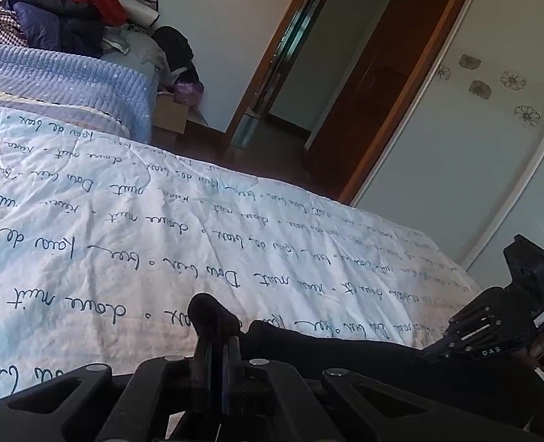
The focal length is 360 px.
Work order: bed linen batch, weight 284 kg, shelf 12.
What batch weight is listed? 284 kg
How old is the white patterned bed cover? The photo can't show how old it is.
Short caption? Black cloth on a bed in a bedroom
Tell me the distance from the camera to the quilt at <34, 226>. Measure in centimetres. 27.3 cm
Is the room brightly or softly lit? Softly lit, with dim areas
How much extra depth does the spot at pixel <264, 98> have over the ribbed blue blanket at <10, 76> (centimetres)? 353.5 cm
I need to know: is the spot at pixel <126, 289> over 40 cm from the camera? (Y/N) N
